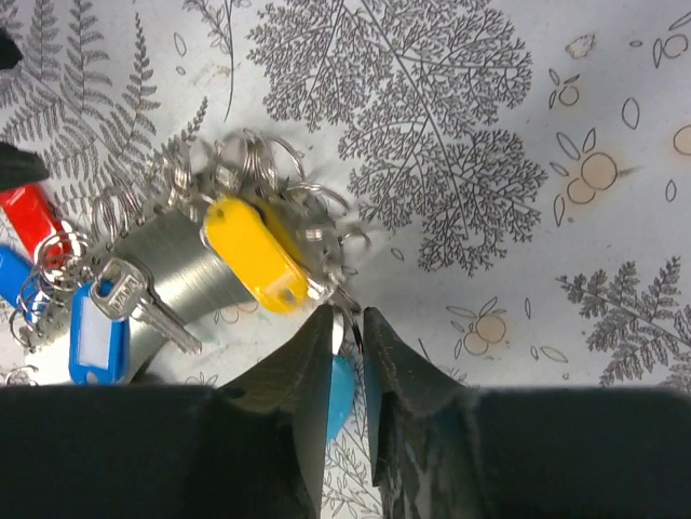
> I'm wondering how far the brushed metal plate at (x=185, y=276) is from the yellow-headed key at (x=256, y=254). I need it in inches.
2.0
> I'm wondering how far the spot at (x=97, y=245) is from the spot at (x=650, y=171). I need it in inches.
8.3
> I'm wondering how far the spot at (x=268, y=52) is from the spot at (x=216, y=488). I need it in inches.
5.8
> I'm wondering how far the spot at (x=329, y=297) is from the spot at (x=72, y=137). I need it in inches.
5.2
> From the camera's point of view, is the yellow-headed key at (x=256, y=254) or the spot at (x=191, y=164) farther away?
spot at (x=191, y=164)
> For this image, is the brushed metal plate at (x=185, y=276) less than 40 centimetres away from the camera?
Yes.
